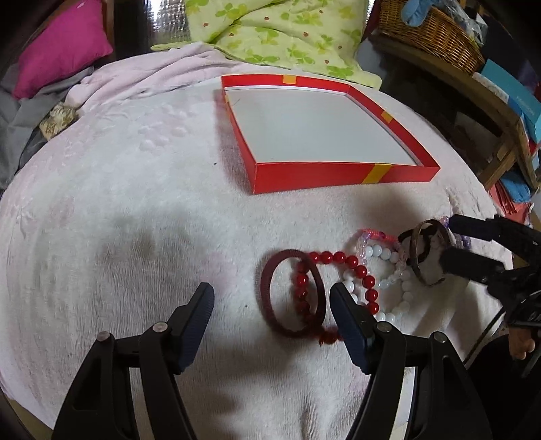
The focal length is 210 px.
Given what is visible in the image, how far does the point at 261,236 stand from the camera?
0.153 metres

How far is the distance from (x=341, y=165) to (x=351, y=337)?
139 millimetres

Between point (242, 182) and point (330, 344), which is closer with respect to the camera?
point (330, 344)

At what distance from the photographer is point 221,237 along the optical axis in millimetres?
148

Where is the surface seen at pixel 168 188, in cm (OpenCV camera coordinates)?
(-9.0, -3.9, 16.7)

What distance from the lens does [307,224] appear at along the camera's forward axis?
0.163 m

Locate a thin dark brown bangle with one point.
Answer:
[417,270]

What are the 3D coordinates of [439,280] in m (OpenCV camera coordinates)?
(0.164, 0.047, 0.149)

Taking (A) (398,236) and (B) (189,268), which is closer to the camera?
(B) (189,268)

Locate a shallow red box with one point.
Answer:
(304, 176)

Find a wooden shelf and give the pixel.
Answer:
[507,128]

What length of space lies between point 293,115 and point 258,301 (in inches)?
9.56

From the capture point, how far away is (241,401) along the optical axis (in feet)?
0.300

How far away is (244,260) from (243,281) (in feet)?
0.050

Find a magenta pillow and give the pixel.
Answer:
(64, 44)

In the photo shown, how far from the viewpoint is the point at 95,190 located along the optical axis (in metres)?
0.154

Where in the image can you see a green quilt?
(280, 30)

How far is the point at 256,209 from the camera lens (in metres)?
0.166

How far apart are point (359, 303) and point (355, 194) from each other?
0.348 feet

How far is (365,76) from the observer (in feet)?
1.686

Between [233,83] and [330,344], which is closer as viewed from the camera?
[330,344]

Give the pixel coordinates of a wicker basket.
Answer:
(432,34)

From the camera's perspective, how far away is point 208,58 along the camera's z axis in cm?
35.7
